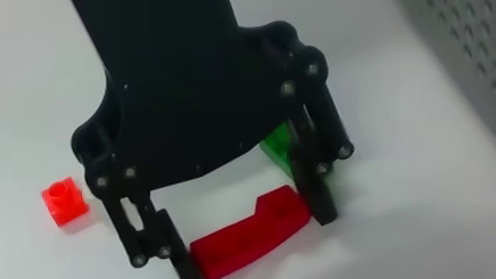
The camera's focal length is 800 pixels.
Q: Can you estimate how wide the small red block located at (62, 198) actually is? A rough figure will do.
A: 16 mm
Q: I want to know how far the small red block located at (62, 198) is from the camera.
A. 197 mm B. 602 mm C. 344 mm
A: C
